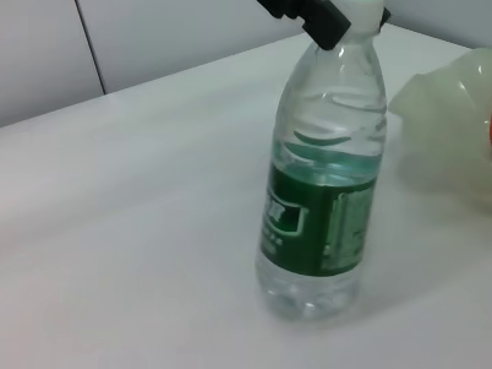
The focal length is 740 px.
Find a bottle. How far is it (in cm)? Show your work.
Location: (331, 120)
Edges: (273, 143), (380, 163)
Size in pixels = √((380 - 273)² + (163 - 143)²) = 109 px
True size ≈ 5.8 cm
Depth = focal length × true size / size in pixels = 740 × 5.8 / 109 = 39.4 cm
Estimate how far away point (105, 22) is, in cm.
88.0
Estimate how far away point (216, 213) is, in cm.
55.5
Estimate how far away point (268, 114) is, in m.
0.72
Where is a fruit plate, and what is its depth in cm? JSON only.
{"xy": [443, 106], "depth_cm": 58.4}
